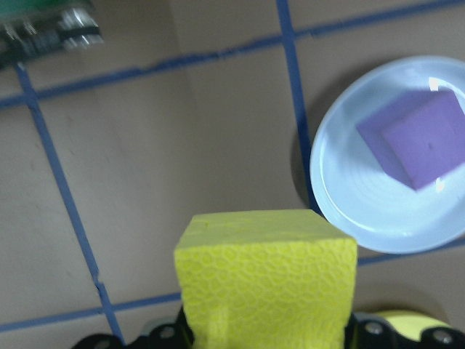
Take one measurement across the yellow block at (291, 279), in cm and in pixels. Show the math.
Physical span ≈ 6.1 cm
Edges: (178, 279), (354, 279)
Apparent span = 354 - 178 = 176 px
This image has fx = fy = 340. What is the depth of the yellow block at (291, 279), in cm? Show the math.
Distance from the camera = focal length × physical span / apparent span = 340 × 6.1 / 176 = 11.8 cm
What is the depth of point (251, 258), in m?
0.11
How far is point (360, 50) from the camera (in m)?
0.30
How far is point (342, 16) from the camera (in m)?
0.29
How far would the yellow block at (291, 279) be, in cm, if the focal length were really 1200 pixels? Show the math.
Distance from the camera = focal length × physical span / apparent span = 1200 × 6.1 / 176 = 41.6 cm
